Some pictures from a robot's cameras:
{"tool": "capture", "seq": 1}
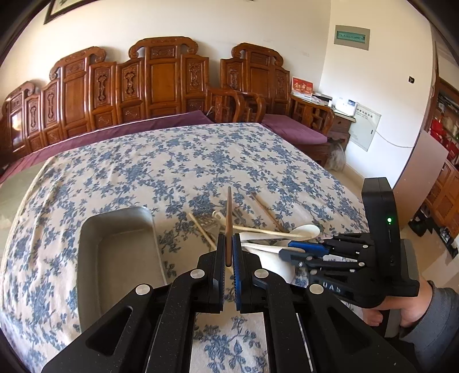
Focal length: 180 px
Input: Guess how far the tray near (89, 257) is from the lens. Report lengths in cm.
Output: The tray near (89, 257) sits about 18.7 centimetres away.
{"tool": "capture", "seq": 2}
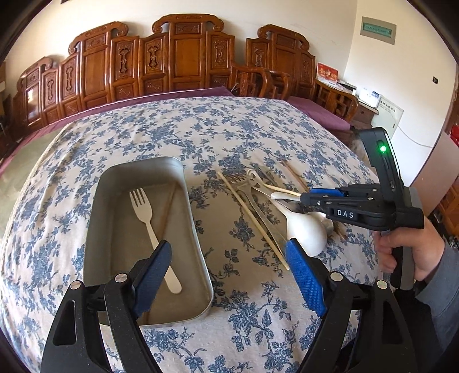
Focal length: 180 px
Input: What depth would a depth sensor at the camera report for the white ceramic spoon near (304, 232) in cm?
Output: Depth: 20.7 centimetres.
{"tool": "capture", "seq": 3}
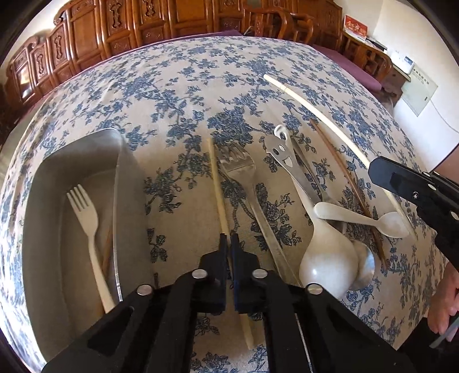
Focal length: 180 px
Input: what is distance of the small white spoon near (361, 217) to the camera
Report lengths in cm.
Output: 13.1 centimetres.
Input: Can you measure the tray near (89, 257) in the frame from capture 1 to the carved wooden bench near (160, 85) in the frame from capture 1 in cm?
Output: Estimated: 125.0 centimetres.
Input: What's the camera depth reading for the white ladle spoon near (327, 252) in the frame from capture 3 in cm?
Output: Roughly 10.9 centimetres.
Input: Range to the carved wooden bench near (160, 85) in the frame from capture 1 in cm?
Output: That's 102.7 centimetres.
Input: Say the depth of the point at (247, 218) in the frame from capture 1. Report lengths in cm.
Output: That's 32.8 centimetres.
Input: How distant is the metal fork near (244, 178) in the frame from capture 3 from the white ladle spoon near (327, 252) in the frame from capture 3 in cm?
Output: About 9.5 centimetres, straight-line.
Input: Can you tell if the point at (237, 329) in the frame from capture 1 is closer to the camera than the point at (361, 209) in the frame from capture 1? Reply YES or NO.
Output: YES
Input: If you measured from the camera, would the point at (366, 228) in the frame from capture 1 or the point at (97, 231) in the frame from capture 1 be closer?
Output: The point at (97, 231) in the frame from capture 1 is closer.
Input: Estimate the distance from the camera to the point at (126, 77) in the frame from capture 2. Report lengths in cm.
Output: Looks like 87.5 centimetres.
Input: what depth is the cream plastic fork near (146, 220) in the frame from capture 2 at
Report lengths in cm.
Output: The depth is 21.7 centimetres.
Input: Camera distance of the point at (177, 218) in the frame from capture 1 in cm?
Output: That's 30.8 centimetres.
